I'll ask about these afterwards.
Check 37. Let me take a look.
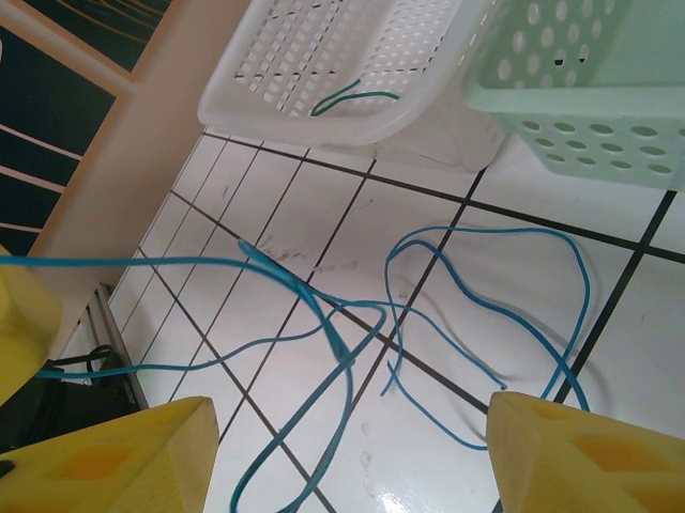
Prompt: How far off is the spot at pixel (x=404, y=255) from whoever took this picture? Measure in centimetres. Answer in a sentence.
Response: In this image, the depth of the spot at pixel (x=404, y=255) is roughly 28.1 cm.

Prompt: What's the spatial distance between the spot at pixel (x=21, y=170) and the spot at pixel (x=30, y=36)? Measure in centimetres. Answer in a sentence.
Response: In the real scene, the spot at pixel (x=21, y=170) and the spot at pixel (x=30, y=36) are separated by 17.9 cm, point to point.

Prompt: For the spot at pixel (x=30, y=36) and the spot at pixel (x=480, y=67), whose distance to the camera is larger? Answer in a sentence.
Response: Of the two, the spot at pixel (x=30, y=36) and the spot at pixel (x=480, y=67), the farther is the spot at pixel (x=30, y=36).

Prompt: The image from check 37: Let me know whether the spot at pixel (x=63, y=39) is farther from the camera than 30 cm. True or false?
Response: true

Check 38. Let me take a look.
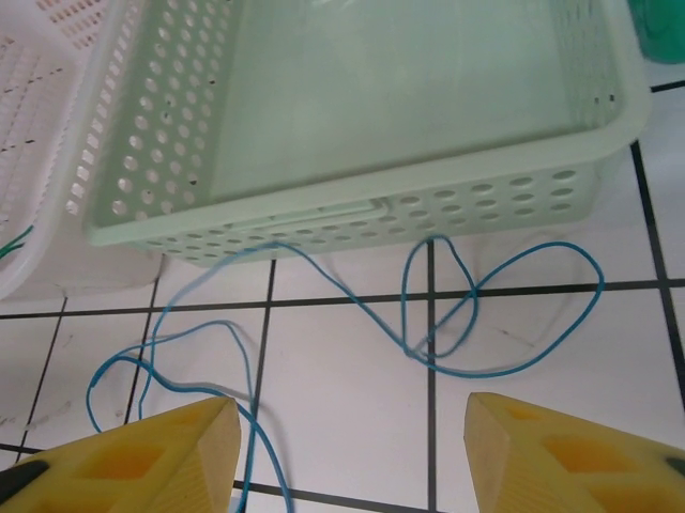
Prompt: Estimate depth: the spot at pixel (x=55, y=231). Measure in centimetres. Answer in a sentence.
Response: From the lens, the spot at pixel (x=55, y=231) is about 20.2 cm away.

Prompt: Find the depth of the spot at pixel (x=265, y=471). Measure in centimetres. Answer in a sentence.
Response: The distance between the lens and the spot at pixel (x=265, y=471) is 22.2 cm.

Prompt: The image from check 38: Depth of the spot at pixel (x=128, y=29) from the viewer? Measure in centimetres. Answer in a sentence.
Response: As far as I can tell, the spot at pixel (x=128, y=29) is 26.9 cm from the camera.

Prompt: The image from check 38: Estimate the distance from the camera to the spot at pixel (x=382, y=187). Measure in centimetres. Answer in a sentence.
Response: Measured from the camera, the spot at pixel (x=382, y=187) is 15.6 cm away.

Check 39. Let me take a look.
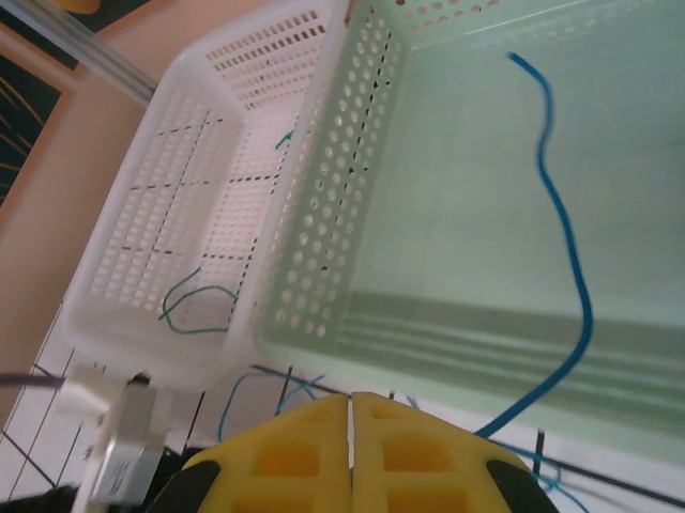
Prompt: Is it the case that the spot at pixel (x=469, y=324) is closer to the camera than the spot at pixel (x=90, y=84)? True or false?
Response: true

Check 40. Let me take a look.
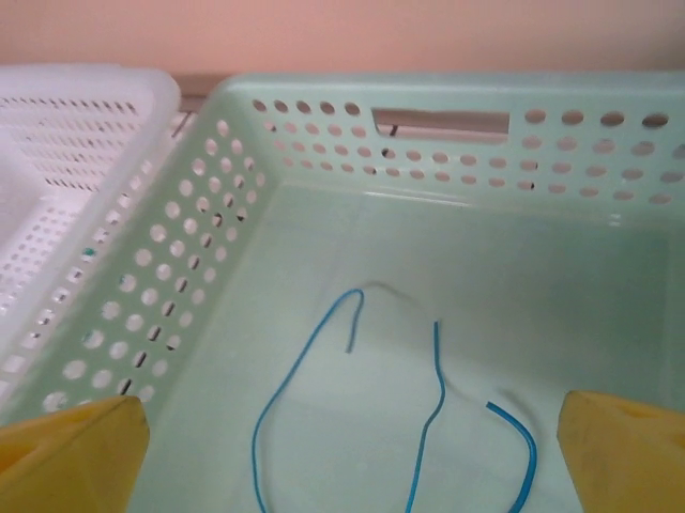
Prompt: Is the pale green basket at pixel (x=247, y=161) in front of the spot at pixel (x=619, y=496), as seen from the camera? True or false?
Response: false

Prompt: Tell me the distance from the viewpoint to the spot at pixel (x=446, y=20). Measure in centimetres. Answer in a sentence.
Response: The camera is separated from the spot at pixel (x=446, y=20) by 25.7 cm.

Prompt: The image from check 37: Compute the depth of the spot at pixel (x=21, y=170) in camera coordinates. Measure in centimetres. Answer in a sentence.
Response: The spot at pixel (x=21, y=170) appears at a camera distance of 59.7 cm.

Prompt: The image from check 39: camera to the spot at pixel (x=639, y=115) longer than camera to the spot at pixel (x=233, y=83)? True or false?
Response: false

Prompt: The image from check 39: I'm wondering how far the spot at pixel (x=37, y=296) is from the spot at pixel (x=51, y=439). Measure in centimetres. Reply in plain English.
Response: Straight-line distance, the spot at pixel (x=51, y=439) to the spot at pixel (x=37, y=296): 27.6 cm.

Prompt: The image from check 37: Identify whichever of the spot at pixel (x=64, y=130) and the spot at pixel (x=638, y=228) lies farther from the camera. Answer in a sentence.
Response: Looking at the spot at pixel (x=64, y=130) and the spot at pixel (x=638, y=228), the one further back is the spot at pixel (x=64, y=130).

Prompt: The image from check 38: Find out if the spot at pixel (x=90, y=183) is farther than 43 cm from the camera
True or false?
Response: false

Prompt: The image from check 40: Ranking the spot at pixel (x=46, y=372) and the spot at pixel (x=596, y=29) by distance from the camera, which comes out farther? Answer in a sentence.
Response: Looking at the spot at pixel (x=46, y=372) and the spot at pixel (x=596, y=29), the one further back is the spot at pixel (x=596, y=29).

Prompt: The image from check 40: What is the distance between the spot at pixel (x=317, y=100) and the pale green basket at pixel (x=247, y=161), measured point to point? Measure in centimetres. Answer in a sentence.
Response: A string stretched from the spot at pixel (x=317, y=100) to the pale green basket at pixel (x=247, y=161) would measure 6.7 cm.

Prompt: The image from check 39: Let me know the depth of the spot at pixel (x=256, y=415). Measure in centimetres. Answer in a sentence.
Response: The z-distance from the camera to the spot at pixel (x=256, y=415) is 36.4 cm.

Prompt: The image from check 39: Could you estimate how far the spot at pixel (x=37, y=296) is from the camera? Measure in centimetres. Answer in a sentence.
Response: The photo places the spot at pixel (x=37, y=296) at a depth of 70.1 cm.

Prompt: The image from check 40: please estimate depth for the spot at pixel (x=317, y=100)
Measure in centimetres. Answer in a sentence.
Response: The photo places the spot at pixel (x=317, y=100) at a depth of 22.6 cm.

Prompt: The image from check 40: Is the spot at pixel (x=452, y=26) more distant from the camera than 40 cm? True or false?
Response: false

